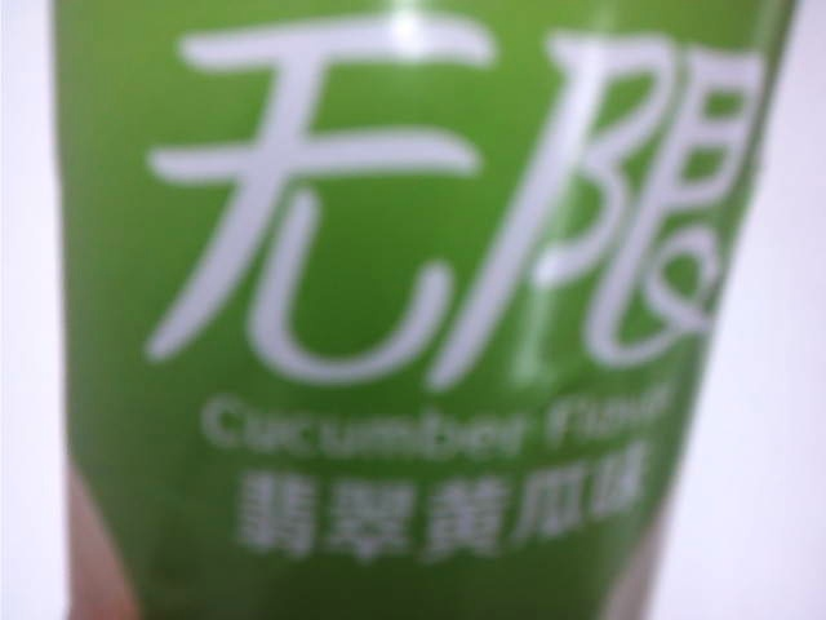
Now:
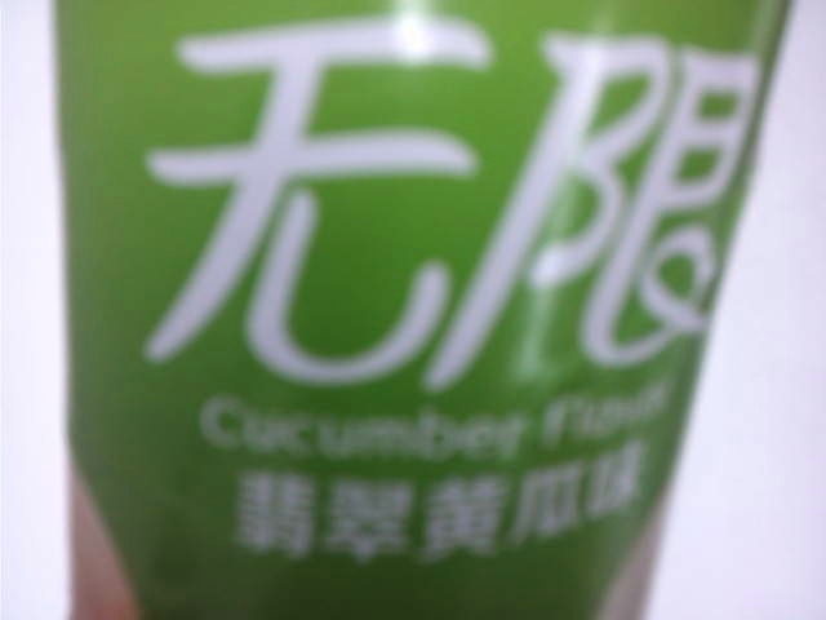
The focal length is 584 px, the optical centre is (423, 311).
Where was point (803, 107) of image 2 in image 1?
out of view
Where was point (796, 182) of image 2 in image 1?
out of view
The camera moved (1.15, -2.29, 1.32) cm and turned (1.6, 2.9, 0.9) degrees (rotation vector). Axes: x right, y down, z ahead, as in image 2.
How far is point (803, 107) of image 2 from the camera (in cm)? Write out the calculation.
Match in image 1: out of view, so can't triangulate
Depth ≈ 23.7 cm
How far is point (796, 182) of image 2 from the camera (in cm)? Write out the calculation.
Match in image 1: out of view, so can't triangulate
Depth ≈ 23.5 cm
